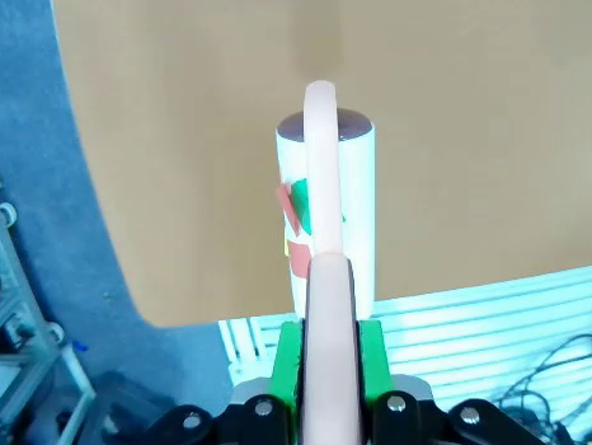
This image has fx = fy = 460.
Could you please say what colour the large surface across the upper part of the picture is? Tan or light brown
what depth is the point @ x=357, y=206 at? Around 0.19m.
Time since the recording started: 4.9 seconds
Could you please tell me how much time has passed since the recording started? 4.9 seconds have passed since the recording started.
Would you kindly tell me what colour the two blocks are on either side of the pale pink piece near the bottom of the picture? The two blocks are green.
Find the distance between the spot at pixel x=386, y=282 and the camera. Around 0.51m.
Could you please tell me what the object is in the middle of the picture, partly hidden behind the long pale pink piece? It is a white cylinder with a dark end and some coloured patches on its side.
